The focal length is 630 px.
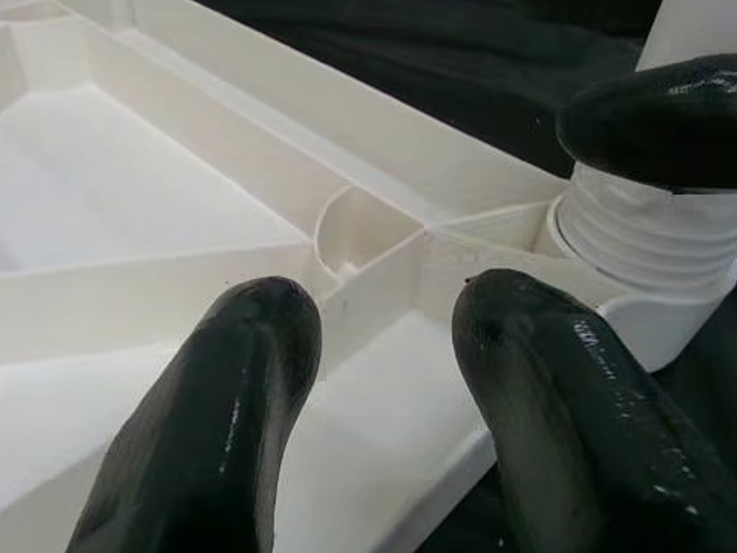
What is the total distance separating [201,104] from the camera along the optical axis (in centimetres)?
25.6

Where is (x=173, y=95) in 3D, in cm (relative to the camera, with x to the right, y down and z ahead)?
(-8.4, -7.9, 26.5)

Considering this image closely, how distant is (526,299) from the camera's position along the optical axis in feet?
0.27

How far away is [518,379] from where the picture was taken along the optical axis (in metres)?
0.07

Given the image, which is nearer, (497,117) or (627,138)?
(627,138)

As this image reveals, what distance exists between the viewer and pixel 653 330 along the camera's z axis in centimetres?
18.1

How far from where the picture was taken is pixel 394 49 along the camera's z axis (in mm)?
336

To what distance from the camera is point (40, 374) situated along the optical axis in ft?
0.59

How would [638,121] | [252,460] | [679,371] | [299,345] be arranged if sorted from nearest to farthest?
[252,460] → [299,345] → [638,121] → [679,371]

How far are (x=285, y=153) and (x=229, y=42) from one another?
11.2 cm

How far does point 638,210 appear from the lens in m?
0.16

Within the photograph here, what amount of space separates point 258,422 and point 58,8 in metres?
0.33

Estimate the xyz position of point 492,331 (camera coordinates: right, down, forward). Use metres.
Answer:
(0.017, 0.007, 0.085)

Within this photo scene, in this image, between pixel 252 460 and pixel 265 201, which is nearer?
pixel 252 460

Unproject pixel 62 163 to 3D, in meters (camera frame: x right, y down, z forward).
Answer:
(-0.133, -0.049, 0.263)

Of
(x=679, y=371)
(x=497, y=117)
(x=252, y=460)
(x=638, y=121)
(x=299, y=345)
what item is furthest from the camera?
(x=497, y=117)

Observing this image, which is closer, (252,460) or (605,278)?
(252,460)

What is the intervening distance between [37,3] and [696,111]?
1.037 ft

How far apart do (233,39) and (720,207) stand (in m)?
0.23

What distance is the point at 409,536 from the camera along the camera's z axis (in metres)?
0.14

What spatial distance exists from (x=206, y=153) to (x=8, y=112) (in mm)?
108

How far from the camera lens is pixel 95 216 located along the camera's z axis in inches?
9.38

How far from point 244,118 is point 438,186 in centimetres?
8.1
